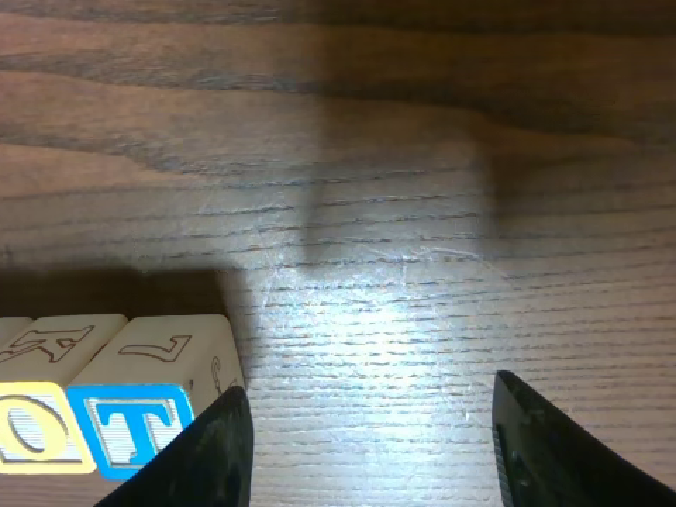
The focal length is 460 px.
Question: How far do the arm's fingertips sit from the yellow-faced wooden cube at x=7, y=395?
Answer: Roughly 8.4 centimetres

